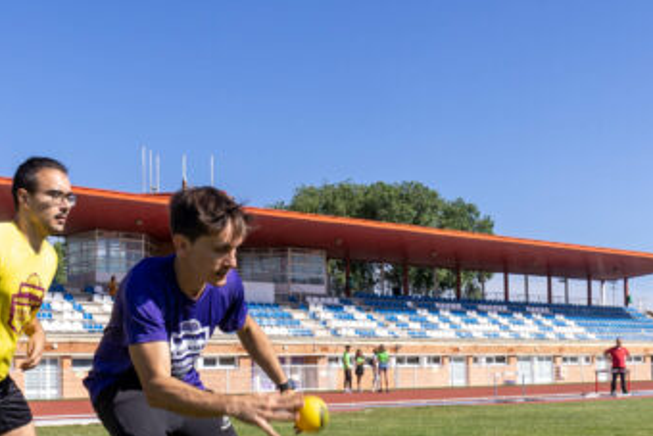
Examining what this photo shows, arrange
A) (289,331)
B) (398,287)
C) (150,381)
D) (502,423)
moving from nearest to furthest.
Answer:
(150,381) < (502,423) < (289,331) < (398,287)

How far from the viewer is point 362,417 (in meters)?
21.3

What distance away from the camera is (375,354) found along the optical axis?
38.3 metres

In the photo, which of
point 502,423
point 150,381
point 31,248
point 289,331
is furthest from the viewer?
point 289,331

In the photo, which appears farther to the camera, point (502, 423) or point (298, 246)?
point (298, 246)

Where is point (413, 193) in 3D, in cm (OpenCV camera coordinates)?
(708, -199, 7659)

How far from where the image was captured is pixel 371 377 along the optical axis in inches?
1597

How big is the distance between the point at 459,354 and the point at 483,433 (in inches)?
1205

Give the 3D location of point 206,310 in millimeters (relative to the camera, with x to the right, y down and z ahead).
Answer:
(-554, 433, 4519)

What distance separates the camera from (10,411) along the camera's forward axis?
5.46 metres

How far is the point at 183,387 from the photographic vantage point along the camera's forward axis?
385 centimetres

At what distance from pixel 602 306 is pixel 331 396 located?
31.6 metres

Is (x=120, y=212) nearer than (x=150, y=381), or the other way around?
(x=150, y=381)

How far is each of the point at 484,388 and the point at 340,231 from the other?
32.6 ft

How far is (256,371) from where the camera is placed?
34773 millimetres

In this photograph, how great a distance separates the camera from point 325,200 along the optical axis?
249 ft

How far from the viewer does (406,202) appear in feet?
248

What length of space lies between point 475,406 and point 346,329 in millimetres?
17955

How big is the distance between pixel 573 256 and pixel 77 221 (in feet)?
87.3

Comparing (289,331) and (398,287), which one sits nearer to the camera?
(289,331)

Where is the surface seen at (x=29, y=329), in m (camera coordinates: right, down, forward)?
(-1.75, 0.67, 5.87)

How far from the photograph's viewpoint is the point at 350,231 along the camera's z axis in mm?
44323

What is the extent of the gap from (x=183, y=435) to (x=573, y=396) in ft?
97.2
